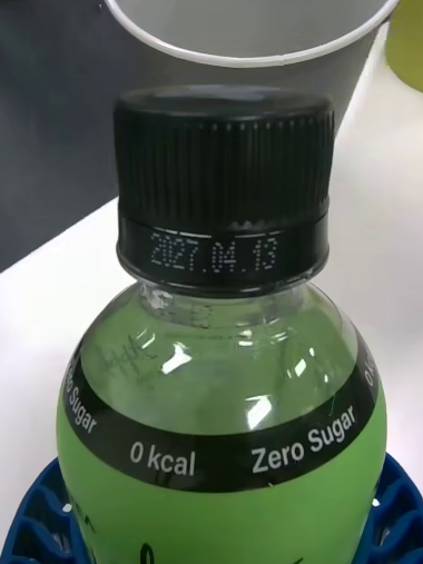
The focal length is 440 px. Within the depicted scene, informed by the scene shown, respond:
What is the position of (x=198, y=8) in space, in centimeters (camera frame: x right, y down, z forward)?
(-1.2, -25.8, 41.4)

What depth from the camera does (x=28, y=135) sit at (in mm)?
1593

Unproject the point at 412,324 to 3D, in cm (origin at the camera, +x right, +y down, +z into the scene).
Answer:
(19.7, 4.2, 42.1)

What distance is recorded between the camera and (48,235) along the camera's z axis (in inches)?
55.48

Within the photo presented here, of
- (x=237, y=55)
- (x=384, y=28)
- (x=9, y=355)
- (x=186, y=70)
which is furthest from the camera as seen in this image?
(x=384, y=28)

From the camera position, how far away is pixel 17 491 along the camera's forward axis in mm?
381

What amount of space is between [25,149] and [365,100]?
1.36 metres

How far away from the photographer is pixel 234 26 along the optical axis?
1.439 feet

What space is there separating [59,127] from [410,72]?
135.7 centimetres

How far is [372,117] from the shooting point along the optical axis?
52.6cm

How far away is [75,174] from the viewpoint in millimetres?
1499

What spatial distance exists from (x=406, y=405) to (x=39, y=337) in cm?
35.7

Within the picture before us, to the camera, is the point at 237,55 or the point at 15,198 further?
the point at 15,198

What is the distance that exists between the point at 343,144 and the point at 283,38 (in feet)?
0.45

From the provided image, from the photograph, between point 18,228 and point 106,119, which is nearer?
point 18,228

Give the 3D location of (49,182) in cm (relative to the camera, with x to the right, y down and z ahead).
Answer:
(-54.7, -33.4, 149.5)

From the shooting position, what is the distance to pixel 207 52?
453 mm

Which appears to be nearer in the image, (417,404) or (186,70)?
(186,70)

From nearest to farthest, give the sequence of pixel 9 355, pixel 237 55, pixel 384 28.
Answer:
pixel 9 355
pixel 237 55
pixel 384 28

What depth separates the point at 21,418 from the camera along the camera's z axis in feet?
1.33

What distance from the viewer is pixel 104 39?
1.76 metres

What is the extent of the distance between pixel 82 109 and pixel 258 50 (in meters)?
1.32

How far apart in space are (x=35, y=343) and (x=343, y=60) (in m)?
0.36
